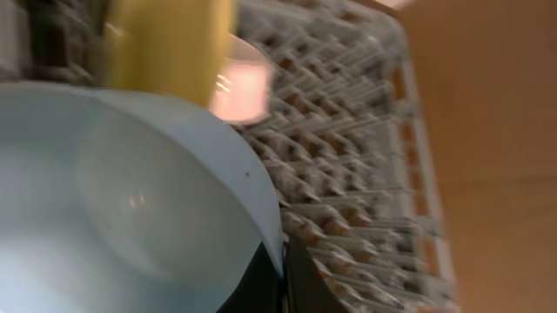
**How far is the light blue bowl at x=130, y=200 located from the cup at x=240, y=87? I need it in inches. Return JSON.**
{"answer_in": 5.7}

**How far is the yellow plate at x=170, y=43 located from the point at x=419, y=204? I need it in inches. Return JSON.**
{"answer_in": 16.4}

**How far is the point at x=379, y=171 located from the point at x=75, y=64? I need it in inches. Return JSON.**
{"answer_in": 17.7}

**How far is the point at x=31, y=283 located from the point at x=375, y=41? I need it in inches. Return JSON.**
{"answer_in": 20.1}

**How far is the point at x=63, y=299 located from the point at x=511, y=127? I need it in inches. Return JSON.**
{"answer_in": 24.6}

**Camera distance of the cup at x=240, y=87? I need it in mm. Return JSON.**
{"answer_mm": 247}

